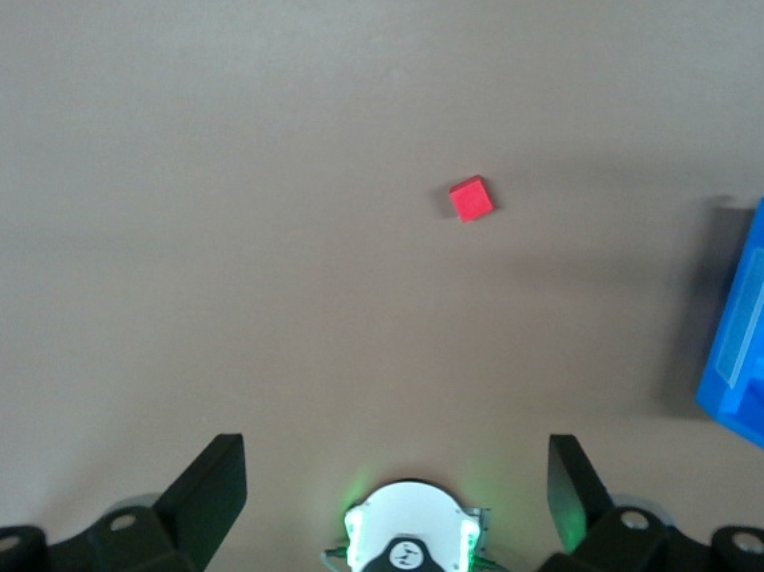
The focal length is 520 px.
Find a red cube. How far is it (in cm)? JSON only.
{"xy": [471, 200], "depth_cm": 53.1}
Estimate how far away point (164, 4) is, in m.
0.50
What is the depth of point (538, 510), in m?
0.68
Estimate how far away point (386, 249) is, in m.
0.57
